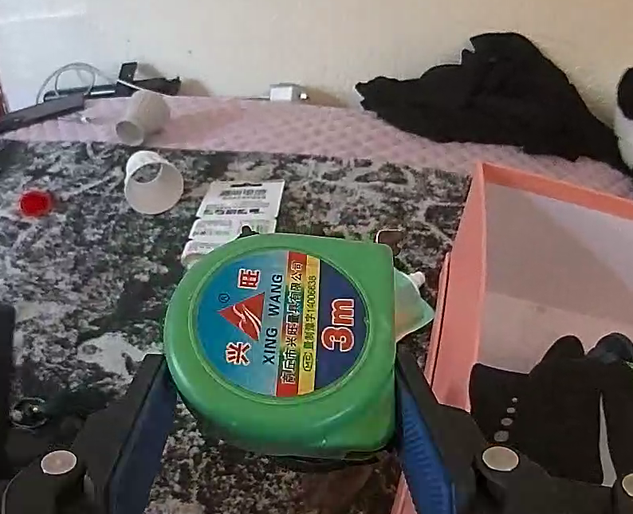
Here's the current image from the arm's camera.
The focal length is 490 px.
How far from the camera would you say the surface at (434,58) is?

64.8 centimeters

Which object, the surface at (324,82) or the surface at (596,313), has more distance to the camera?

the surface at (324,82)

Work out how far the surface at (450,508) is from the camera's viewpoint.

6.9 centimeters

